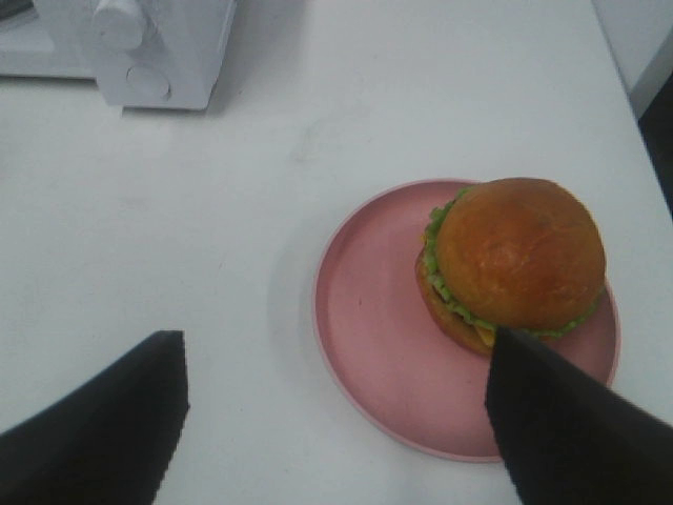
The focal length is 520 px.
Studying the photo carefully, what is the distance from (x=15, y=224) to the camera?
0.430 metres

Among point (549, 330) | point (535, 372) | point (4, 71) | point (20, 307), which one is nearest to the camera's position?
point (535, 372)

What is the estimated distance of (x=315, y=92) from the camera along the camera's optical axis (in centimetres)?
52.6

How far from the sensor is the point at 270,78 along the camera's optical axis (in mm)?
536

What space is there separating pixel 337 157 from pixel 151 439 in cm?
39.5

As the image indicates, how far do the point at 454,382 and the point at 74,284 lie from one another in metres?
0.289

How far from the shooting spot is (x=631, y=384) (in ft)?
1.198

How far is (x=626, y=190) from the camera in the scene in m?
0.465

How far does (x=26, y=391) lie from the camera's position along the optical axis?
35.5 centimetres

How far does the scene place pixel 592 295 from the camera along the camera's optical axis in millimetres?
321

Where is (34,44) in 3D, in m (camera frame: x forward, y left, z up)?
(0.435, 0.248, 0.154)

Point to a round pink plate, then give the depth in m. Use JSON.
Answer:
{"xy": [368, 317], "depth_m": 0.386}

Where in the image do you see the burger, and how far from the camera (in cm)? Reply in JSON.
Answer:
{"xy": [515, 264], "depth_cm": 30.5}

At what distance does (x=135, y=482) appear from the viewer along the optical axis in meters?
0.093

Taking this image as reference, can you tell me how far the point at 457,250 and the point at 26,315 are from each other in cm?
31.1

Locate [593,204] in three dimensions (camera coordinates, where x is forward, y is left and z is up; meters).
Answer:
(0.455, -0.221, 0.023)

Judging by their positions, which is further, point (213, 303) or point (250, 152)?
point (250, 152)

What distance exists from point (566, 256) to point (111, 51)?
378 millimetres

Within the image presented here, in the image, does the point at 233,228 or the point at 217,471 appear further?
the point at 233,228
